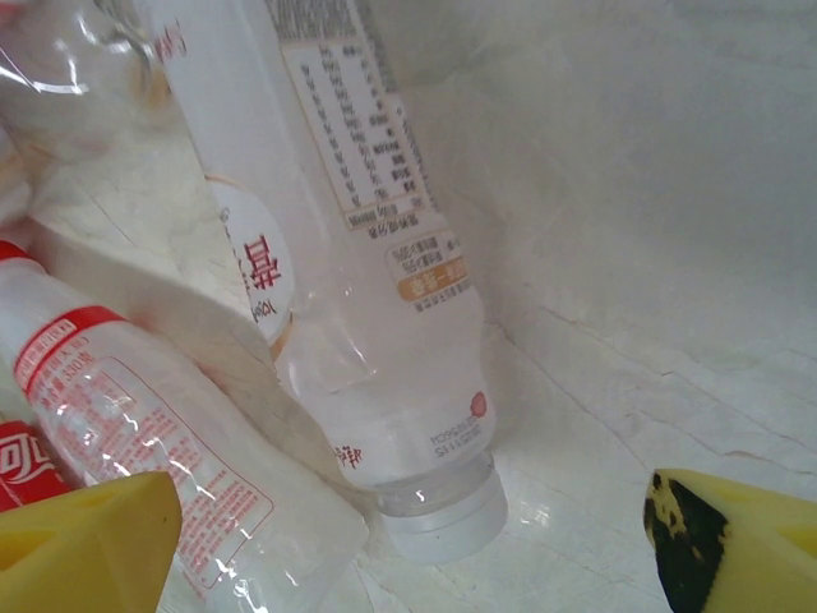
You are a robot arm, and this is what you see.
Question: in the cam frame, jaws up or down toward the white-labelled bottle at column 370, row 294
Answer: up

Question: The red-labelled bottle at column 128, row 409 sideways from the fingers: how far? Answer in metres. A rough figure will do.
Answer: left 0.10m

Question: How far should the end effector advance along its axis to be level with the red-labelled bottle at column 128, row 409? Answer in metres. A rough figure will do.
Answer: 0.07m

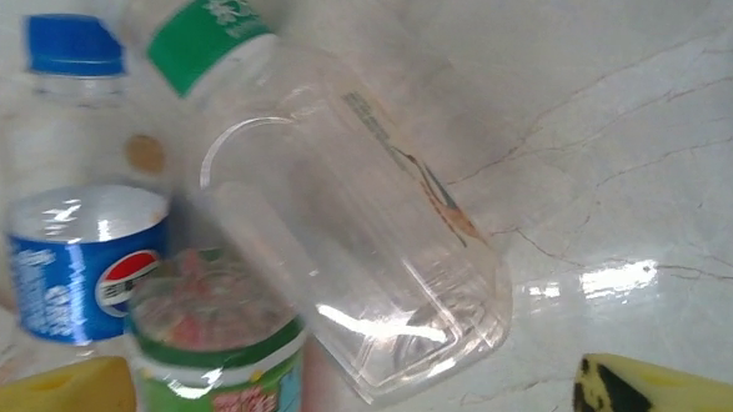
Question: The blue-labelled bottle at column 83, row 245 sideways from the fingers: how far? Answer in metres. A rough figure will do.
Answer: left 0.09m

Question: How far should the end effector advance along its axis to be level with the blue-labelled bottle at column 83, row 245? Answer in metres. A rough figure will do.
Answer: 0.08m

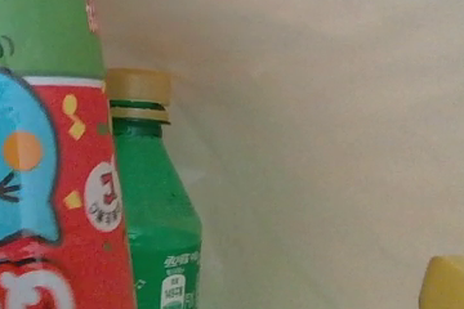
Question: How far should the end effector advance along its axis to be level with the green bottle at column 159, row 262? Answer in metres. A rough figure will do.
Answer: 0.06m

